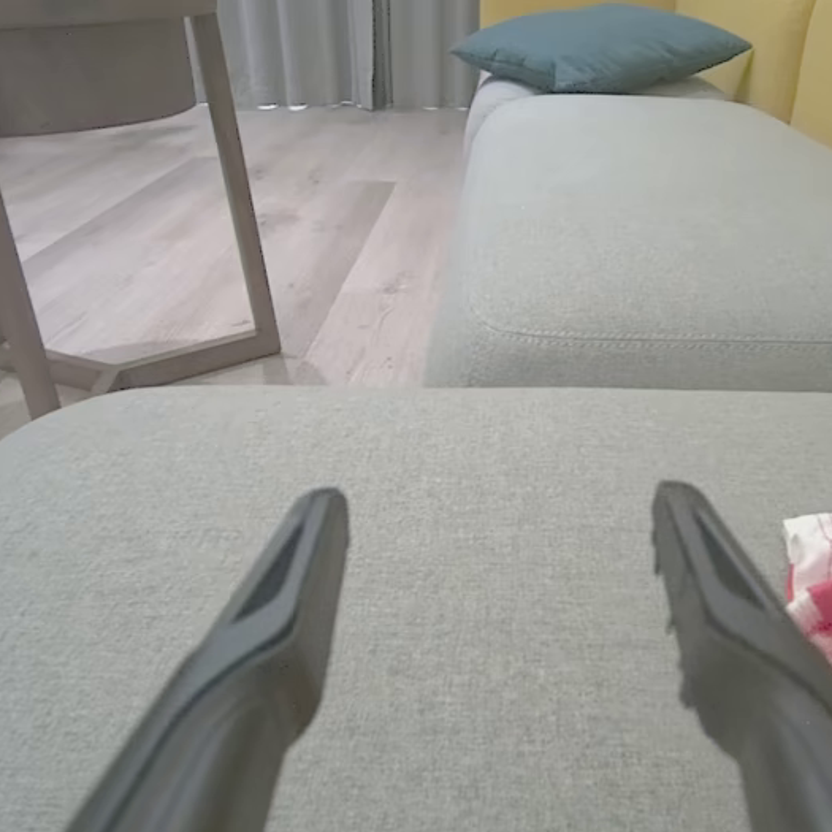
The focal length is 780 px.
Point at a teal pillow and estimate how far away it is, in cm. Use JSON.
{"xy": [604, 46], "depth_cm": 154.0}
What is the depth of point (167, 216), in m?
1.988
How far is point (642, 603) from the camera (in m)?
0.274
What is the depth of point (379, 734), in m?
0.231
